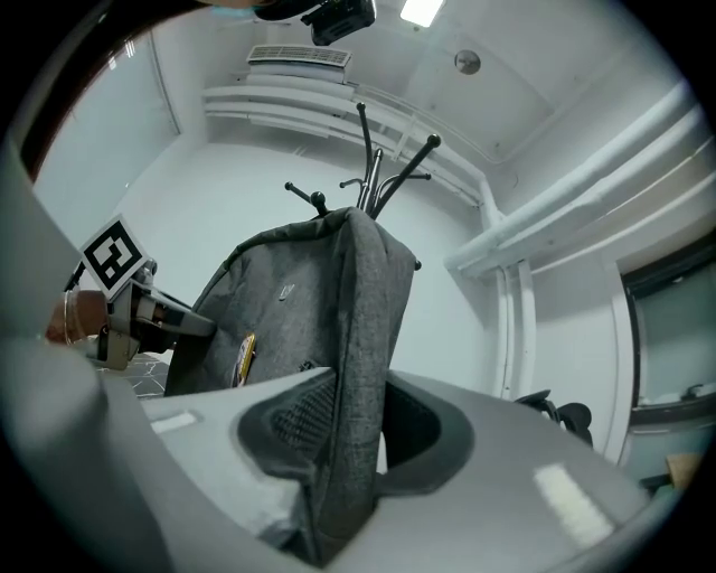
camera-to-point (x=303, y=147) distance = 1.33 meters
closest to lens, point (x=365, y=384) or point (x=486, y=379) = point (x=365, y=384)
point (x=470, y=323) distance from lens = 1.25 meters
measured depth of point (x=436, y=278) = 1.28 meters
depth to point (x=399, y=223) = 1.33 meters
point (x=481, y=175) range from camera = 1.13 meters
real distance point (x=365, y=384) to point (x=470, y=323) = 1.51 meters
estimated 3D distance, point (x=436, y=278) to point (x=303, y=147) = 1.73 meters
